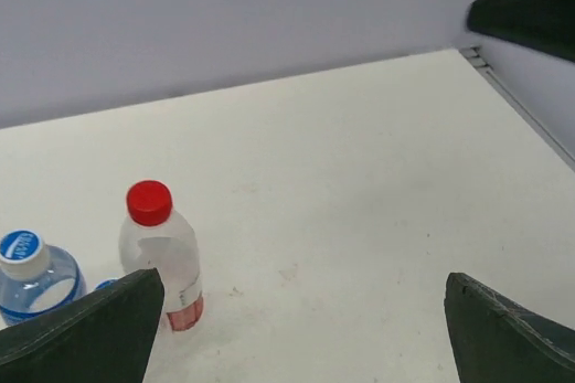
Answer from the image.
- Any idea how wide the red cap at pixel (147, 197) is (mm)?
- 31 millimetres
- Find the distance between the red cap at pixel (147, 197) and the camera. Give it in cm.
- 34.4 centimetres
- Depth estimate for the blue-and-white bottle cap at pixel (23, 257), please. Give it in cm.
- 32.1 centimetres
